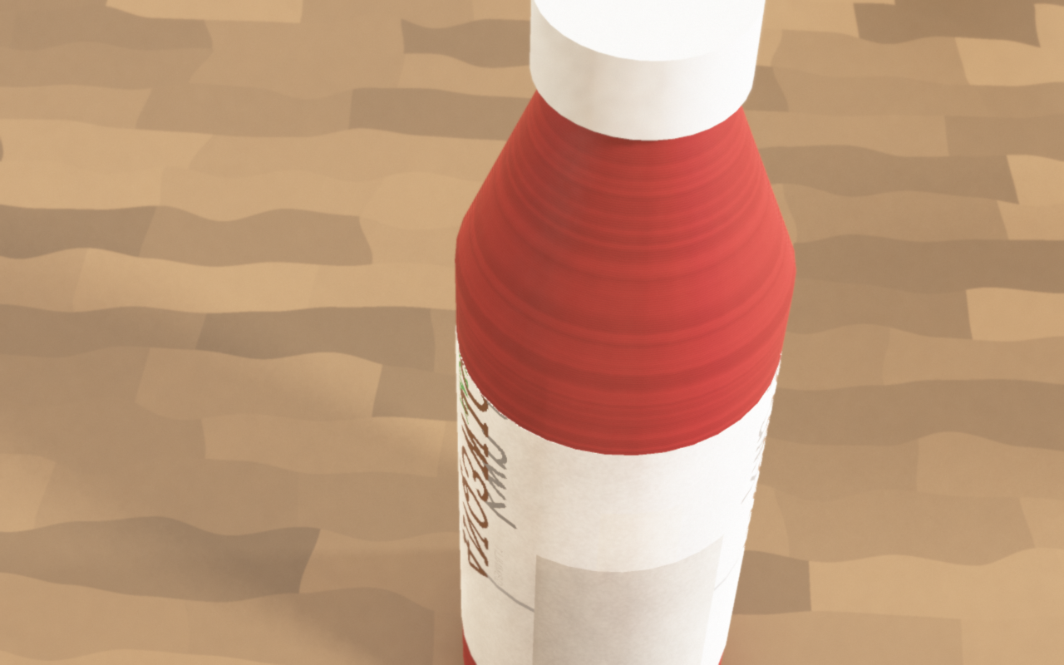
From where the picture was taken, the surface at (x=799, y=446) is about 37.7 cm away.
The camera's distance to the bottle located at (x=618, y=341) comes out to 23.7 cm.
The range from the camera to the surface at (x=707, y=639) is 30.6 cm.
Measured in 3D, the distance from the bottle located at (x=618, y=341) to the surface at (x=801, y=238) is 19.2 cm.
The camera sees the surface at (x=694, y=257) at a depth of 23.3 cm.
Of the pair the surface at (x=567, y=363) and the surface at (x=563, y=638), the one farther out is the surface at (x=563, y=638).
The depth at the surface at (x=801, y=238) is 42.0 cm.
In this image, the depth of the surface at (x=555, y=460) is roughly 25.6 cm.
